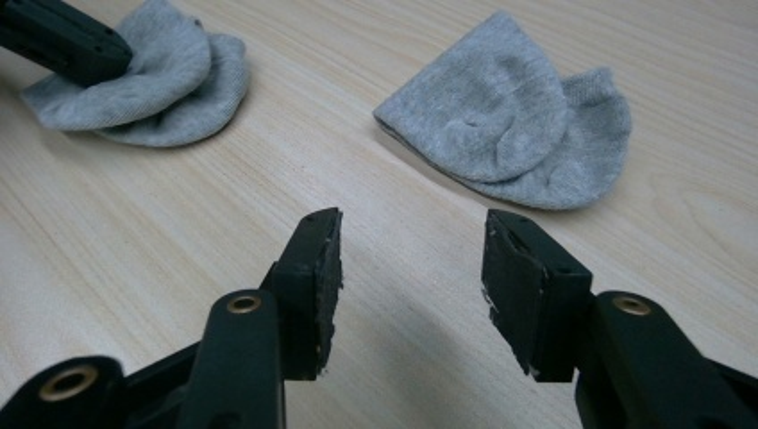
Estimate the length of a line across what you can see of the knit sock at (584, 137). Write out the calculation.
Physical size ≈ 5.9 cm
Endpoints: (519, 201), (624, 98)
Size in pixels = √((624 - 519)² + (201 - 98)²) = 147 px
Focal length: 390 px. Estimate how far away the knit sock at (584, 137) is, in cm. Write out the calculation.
Distance from the camera = focal length · physical size / size in pixels = 390 · 5.9 / 147 = 15.7 cm
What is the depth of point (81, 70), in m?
0.162
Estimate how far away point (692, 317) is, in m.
0.131
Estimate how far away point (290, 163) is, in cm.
16.3
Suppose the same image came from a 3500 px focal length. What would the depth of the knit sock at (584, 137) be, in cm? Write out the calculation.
Distance from the camera = focal length · physical size / size in pixels = 3500 · 5.9 / 147 = 140.5 cm
